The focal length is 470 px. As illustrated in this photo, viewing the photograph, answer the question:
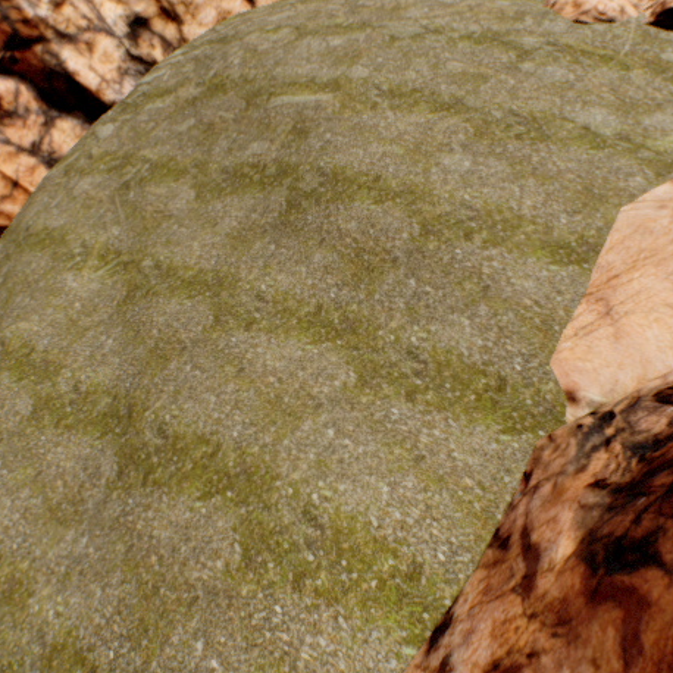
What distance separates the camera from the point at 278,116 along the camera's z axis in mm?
12209

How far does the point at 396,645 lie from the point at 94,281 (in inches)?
412

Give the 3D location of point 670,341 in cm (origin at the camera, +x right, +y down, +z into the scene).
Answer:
(451, 8, 625)

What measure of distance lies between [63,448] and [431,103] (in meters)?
10.6

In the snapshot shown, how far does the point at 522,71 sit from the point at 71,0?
1531cm

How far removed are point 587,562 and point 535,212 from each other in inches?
252

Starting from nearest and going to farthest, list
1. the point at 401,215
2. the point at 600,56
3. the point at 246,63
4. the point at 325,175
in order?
1. the point at 401,215
2. the point at 325,175
3. the point at 600,56
4. the point at 246,63

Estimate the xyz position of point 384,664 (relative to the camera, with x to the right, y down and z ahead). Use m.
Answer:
(0.52, 3.57, 4.99)

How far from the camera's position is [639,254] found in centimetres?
734

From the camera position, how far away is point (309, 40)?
14100mm

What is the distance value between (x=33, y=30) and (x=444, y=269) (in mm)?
16969

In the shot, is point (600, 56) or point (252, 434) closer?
point (252, 434)

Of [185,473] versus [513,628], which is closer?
[513,628]

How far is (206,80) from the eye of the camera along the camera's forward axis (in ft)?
49.1

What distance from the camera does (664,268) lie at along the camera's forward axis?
6.89 metres

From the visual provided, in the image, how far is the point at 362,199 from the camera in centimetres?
947

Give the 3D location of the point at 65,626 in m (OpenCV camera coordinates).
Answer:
(-3.75, 4.03, 6.48)

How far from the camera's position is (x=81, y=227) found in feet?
43.2

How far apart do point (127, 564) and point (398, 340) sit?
5213 millimetres

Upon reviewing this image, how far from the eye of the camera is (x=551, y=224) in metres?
8.39

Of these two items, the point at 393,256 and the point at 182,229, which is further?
the point at 182,229

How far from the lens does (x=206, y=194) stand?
12.0m

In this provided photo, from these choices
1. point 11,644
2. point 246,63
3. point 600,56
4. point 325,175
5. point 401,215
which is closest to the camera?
point 11,644
